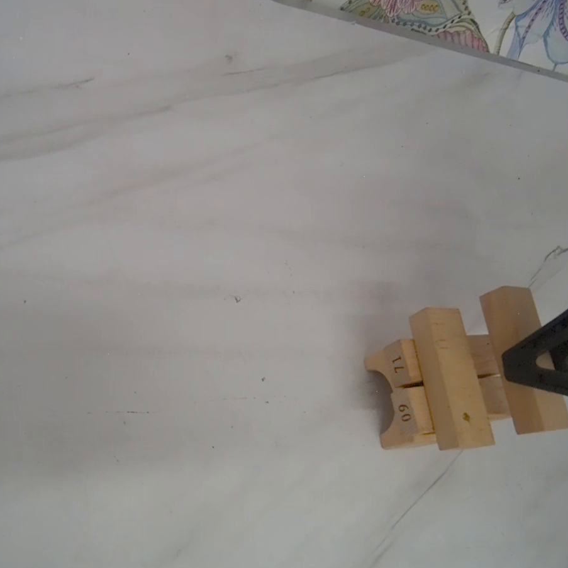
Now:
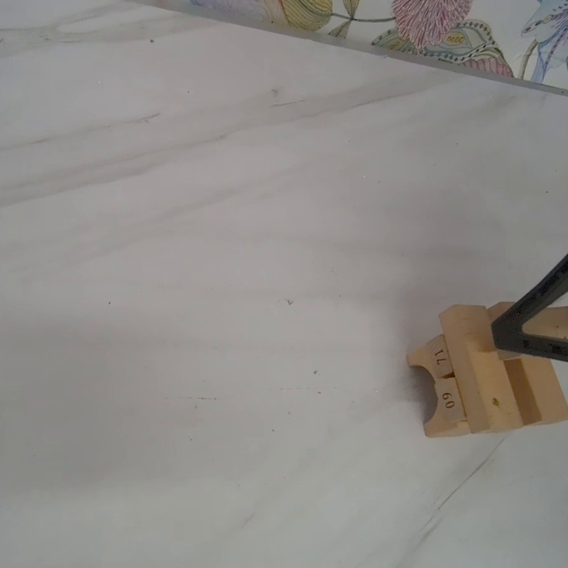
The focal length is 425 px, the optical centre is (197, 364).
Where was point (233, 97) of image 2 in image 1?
[182, 63]
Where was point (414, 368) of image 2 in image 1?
[371, 373]
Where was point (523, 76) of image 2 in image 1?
[499, 52]
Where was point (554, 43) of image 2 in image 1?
[532, 16]
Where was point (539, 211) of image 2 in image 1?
[510, 200]
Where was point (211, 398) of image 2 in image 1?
[143, 412]
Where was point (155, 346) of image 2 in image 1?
[78, 352]
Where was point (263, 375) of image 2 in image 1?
[205, 384]
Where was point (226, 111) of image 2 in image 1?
[172, 78]
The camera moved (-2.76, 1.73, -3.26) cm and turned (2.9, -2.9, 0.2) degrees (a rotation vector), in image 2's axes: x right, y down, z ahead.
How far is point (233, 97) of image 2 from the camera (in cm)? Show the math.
Same point in image 1: (182, 63)
Lens distortion: small, but non-square pixels can throw off triangulation
Estimated depth ≈ 37.3 cm
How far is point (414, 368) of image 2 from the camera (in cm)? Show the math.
Same point in image 1: (371, 373)
Lens distortion: small
Without the rotation = (371, 373) rotated by (-2.9, 2.9, -0.2) degrees = (397, 394)
Disparity in y = 394 - 368 = 26 px
Pixels from centre = 394 - 364 = 30 px
Depth = (focal length * move down - pixels from centre * move ahead) / disparity = (425 * 1.73 - 30 * (-3.26)) / 26 = (735.25 - (-97.8)) / 26 = 833.05 / 26 = 32.0 cm
